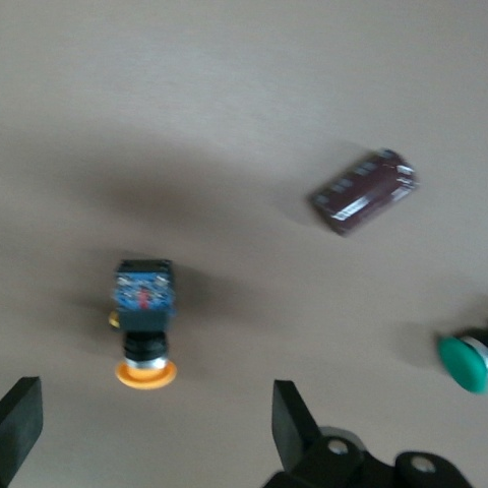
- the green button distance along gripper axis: 3.5 inches
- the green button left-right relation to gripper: right
